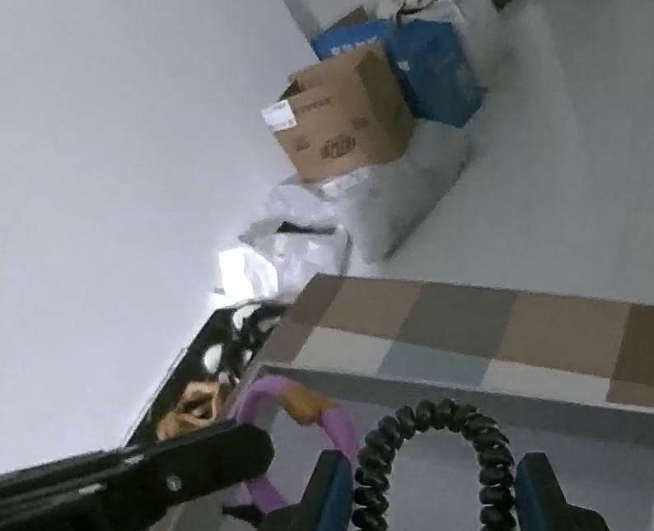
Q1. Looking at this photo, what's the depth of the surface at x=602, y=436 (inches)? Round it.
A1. 6

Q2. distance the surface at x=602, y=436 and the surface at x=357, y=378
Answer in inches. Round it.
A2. 4

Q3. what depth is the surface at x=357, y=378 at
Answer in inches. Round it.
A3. 8

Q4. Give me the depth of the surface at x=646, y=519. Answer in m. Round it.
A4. 0.14

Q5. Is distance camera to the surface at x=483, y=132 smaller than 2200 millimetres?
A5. Yes.

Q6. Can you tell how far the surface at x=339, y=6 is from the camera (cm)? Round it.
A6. 136

